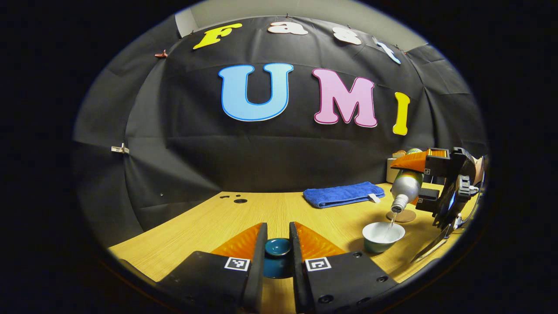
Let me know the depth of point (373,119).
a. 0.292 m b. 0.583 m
b. 0.583 m

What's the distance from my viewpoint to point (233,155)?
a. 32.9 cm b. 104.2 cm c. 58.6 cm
c. 58.6 cm

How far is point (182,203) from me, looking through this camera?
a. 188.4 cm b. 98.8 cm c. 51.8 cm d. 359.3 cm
c. 51.8 cm

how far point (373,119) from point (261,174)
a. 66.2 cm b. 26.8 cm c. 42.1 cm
a. 66.2 cm

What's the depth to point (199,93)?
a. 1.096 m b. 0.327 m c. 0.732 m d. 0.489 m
d. 0.489 m

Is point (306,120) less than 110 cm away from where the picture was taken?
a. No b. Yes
b. Yes

